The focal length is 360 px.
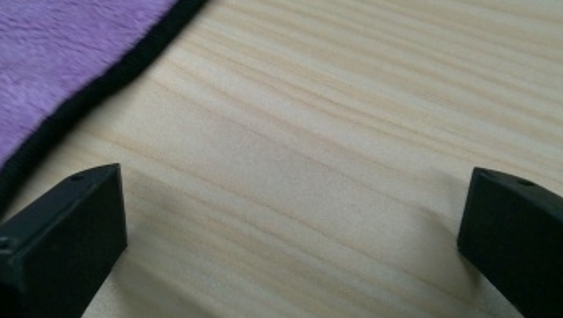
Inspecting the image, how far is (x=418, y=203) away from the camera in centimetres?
10.8

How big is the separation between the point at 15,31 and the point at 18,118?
0.04 metres

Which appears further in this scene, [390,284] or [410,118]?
[410,118]

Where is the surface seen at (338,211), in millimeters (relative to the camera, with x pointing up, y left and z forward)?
(-15, -16, 105)

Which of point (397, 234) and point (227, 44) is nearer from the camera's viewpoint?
point (397, 234)

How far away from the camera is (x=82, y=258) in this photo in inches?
2.43

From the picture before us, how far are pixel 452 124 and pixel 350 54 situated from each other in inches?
1.67

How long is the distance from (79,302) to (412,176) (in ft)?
0.30

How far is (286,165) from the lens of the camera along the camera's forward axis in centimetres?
11.0

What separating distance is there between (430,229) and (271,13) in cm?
9.6

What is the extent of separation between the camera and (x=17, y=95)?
0.11 m

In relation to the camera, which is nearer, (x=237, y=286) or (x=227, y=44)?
(x=237, y=286)

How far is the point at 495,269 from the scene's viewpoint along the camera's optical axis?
80 mm

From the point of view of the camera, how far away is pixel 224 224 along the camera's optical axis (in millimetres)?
101

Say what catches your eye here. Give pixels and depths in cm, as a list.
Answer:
- cloth [10,46]: 12.1 cm

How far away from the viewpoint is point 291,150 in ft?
0.37

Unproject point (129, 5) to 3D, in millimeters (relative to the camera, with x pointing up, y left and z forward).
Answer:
(61, 60, 135)

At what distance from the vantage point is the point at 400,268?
99 mm
